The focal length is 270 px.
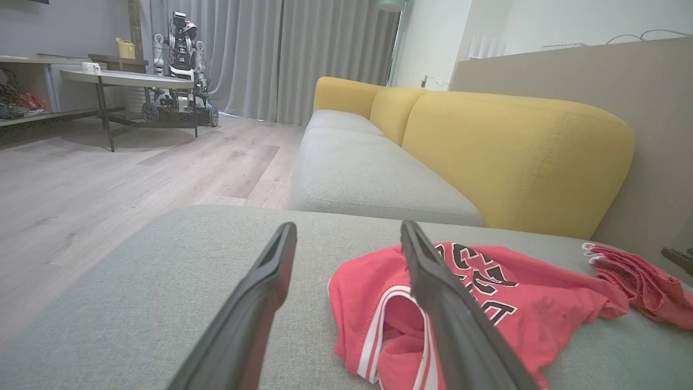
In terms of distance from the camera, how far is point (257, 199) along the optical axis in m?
1.36

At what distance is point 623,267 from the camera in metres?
0.38

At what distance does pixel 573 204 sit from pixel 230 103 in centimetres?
368.8

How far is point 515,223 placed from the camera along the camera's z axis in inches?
28.64

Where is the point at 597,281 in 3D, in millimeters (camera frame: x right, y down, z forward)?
(350, 128, 345)

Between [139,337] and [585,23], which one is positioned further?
[585,23]

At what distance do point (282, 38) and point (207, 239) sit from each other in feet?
11.38

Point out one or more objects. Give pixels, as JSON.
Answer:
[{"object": "jersey", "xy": [486, 303]}]

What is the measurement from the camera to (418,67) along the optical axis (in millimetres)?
2362

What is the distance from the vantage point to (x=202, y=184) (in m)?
1.41

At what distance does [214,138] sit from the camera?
2.30 m

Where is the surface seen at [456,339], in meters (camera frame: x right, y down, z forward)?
(0.026, 0.035, 0.060)

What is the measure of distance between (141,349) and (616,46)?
1.27m

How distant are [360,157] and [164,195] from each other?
972mm

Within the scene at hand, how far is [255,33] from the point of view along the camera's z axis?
3183 millimetres

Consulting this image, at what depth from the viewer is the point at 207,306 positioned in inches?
10.96

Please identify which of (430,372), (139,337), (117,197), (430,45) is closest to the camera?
(430,372)

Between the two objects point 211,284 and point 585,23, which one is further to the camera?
point 585,23
